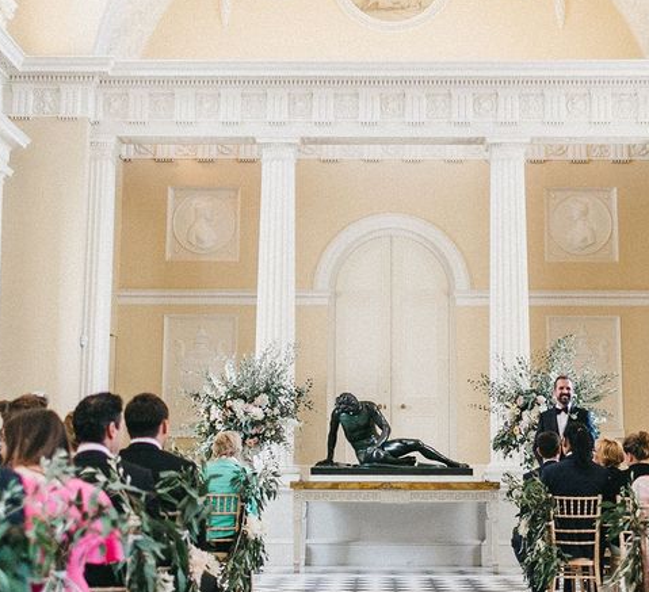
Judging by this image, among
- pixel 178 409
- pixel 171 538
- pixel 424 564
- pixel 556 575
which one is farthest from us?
pixel 178 409

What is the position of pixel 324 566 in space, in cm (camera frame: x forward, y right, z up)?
(1430, 1, -329)

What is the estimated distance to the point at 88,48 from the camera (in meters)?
15.9

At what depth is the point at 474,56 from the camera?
17.2 meters

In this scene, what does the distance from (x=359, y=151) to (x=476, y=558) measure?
779 cm

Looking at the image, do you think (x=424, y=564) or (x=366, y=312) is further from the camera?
(x=366, y=312)

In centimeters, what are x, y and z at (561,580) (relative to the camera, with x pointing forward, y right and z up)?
(1097, 224, -269)

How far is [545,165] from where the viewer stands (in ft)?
64.0

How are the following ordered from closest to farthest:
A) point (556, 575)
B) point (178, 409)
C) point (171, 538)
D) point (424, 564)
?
point (171, 538) < point (556, 575) < point (424, 564) < point (178, 409)

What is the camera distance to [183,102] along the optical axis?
16.4 m

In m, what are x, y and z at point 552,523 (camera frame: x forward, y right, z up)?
(9.29, 1.82, -1.82)

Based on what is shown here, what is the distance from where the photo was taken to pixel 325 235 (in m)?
19.5

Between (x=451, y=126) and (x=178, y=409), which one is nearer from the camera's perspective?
(x=451, y=126)

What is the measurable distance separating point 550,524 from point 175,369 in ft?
36.2

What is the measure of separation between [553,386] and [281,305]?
14.3 ft

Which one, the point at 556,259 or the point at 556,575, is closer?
the point at 556,575

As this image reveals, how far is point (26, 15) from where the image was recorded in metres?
16.0

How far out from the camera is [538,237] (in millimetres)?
19456

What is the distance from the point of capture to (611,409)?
18.9m

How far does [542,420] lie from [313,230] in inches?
309

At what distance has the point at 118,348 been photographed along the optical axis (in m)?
19.5

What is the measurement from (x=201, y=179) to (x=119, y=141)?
3.38 m

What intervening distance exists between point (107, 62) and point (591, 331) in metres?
8.90
